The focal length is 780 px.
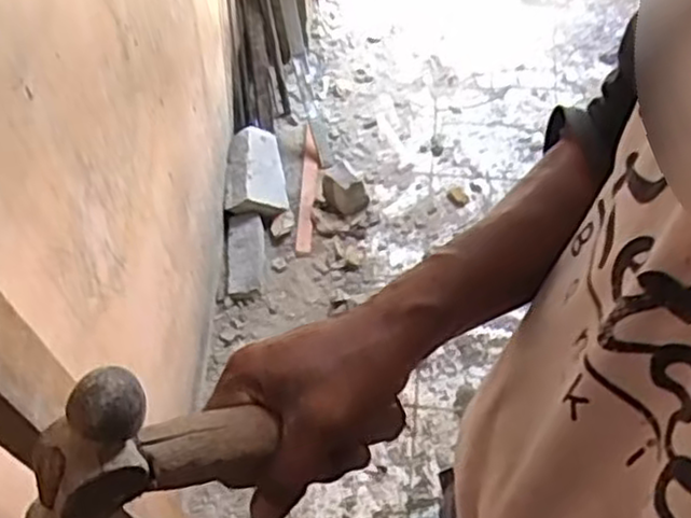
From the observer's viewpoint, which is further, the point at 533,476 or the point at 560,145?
the point at 560,145

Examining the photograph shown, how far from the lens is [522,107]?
73.40 inches

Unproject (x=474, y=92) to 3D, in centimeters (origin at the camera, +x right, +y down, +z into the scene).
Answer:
(31.2, -40.4, 190.5)

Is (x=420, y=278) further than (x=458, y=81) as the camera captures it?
No

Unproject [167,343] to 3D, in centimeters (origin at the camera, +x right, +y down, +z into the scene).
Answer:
(-29.6, 14.0, 128.0)

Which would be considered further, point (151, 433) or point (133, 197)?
point (133, 197)

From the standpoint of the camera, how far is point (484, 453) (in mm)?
460

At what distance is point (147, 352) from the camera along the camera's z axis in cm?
118.1

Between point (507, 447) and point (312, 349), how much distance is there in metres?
0.13

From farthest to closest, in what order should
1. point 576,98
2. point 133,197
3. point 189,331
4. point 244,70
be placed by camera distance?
point 576,98 > point 244,70 > point 189,331 > point 133,197

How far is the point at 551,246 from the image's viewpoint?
0.44 meters

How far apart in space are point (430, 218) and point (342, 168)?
0.22 m

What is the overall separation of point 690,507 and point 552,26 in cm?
188.2

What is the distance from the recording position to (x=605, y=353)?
1.067 ft

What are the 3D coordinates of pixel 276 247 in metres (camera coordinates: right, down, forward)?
(-0.150, -0.026, 1.686)

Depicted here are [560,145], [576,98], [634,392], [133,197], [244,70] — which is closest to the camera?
[634,392]

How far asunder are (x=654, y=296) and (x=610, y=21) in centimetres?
182.7

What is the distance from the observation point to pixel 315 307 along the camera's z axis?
1612 millimetres

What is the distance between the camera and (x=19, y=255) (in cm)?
74.2

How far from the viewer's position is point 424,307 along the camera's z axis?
41.2 centimetres

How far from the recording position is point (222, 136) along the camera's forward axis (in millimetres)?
1669

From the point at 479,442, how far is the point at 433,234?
4.061 ft

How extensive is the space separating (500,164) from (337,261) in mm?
450
